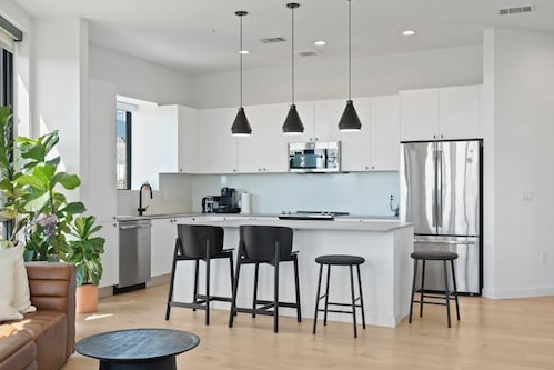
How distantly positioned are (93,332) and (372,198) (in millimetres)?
4235

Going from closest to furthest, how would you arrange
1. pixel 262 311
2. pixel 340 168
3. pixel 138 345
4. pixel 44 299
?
1. pixel 138 345
2. pixel 44 299
3. pixel 262 311
4. pixel 340 168

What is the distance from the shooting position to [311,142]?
7.81 metres

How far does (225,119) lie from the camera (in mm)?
8361

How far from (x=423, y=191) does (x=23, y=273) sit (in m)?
4.66

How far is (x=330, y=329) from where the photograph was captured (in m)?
5.01

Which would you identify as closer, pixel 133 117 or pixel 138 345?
pixel 138 345

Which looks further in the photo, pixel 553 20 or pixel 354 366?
pixel 553 20

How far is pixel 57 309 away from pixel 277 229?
6.39 ft

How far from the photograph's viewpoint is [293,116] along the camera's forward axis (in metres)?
5.85

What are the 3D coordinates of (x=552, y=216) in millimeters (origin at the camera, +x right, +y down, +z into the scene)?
(3245, 368, 6825)

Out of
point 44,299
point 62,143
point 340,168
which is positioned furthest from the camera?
point 340,168

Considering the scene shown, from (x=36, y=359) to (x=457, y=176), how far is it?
5.09 meters

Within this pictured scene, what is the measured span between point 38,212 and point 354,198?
167 inches

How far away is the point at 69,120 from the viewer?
594 cm

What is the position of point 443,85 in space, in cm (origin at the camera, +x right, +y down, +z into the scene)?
(215, -129, 748)

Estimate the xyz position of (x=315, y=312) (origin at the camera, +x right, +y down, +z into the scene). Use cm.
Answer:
(34, 110, 494)

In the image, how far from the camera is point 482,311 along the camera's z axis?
5.82 metres

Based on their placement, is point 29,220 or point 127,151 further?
point 127,151

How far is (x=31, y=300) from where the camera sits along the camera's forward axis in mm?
3864

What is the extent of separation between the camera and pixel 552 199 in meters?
6.82

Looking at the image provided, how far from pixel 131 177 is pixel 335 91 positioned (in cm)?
318

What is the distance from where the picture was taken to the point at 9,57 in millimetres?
5813
